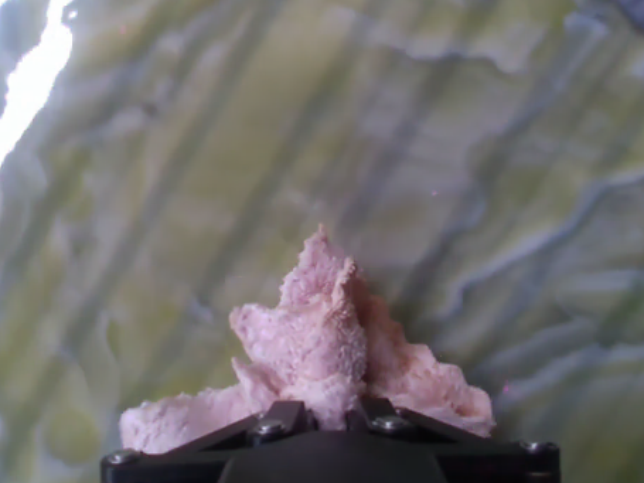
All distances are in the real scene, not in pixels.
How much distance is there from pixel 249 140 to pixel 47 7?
0.351 feet

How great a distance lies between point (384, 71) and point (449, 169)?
0.051 meters

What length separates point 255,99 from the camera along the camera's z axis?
280mm

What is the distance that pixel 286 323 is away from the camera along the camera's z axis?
0.661ft

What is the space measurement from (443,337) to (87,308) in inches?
6.29

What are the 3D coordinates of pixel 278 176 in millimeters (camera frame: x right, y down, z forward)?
(-19, -29, 281)

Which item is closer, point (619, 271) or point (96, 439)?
point (619, 271)

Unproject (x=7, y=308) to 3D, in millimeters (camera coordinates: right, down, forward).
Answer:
(-142, 30, 296)

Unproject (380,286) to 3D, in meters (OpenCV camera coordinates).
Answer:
(0.025, 0.020, 0.280)

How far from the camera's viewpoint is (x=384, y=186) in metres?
0.277

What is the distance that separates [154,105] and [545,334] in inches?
7.78

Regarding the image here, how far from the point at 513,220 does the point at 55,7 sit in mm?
221

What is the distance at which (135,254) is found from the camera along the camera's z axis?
0.949ft

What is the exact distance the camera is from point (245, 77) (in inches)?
11.03

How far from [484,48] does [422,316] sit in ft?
0.387

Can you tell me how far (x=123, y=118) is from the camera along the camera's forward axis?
0.286 m

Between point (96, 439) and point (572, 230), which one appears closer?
point (572, 230)

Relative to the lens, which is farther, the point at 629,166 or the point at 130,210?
the point at 130,210

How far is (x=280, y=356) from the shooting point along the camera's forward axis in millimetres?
198

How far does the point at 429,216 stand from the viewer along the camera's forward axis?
0.276 m

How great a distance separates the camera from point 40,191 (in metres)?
0.291
